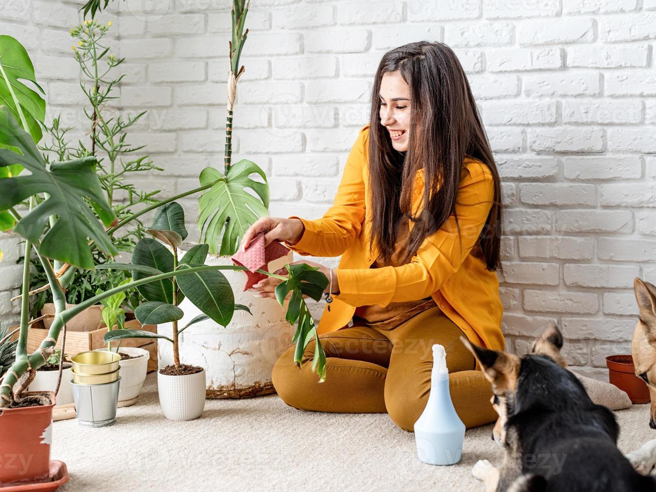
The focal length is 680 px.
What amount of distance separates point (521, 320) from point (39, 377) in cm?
166

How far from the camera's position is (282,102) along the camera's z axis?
264cm

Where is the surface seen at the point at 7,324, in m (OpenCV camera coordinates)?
(-1.13, 0.28, 2.36)

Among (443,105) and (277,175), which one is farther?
(277,175)

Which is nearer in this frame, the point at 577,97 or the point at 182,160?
the point at 577,97

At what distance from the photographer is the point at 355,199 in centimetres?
235

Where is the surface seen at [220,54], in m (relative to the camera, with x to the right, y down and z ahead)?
(-0.43, -0.76, 2.70)

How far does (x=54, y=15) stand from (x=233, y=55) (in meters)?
0.81

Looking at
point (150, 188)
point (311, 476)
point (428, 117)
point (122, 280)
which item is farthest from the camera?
point (150, 188)

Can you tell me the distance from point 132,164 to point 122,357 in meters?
0.91

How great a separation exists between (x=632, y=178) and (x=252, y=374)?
146cm

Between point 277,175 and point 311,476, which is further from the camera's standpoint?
point 277,175

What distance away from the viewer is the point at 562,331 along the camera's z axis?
2.41 meters

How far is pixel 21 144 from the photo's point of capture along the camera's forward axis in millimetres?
1244

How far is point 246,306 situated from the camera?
2166 millimetres

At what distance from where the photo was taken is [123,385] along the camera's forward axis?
2213mm

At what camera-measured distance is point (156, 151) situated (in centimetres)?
281

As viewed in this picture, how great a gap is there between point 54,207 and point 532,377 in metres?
0.89

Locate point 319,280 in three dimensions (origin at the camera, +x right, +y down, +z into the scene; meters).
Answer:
(-0.02, 0.09, 1.70)

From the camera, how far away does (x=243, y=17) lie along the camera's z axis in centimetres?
229

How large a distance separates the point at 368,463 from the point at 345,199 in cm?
93

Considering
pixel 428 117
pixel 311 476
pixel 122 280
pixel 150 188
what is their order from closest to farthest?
pixel 311 476 → pixel 428 117 → pixel 122 280 → pixel 150 188

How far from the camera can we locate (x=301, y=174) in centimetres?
264
